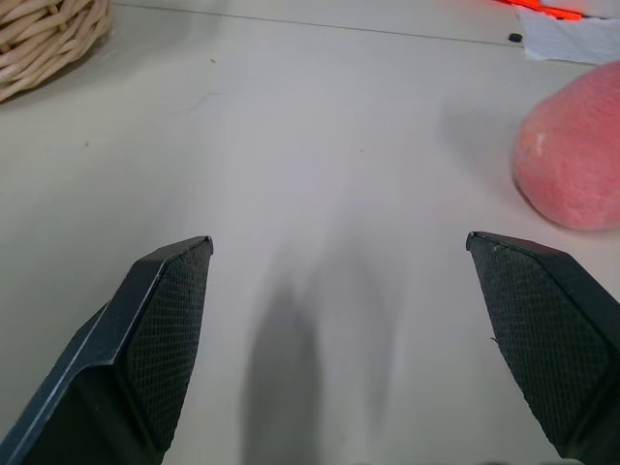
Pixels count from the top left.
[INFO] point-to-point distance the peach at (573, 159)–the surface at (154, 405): 7 inches
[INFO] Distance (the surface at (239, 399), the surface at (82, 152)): 6 inches
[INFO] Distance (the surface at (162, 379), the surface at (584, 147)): 7 inches
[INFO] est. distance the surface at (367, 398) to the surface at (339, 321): 1 inch
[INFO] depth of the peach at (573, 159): 6 inches
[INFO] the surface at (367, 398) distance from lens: 5 inches
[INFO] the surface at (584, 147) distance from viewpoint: 6 inches
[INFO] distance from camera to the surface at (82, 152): 7 inches
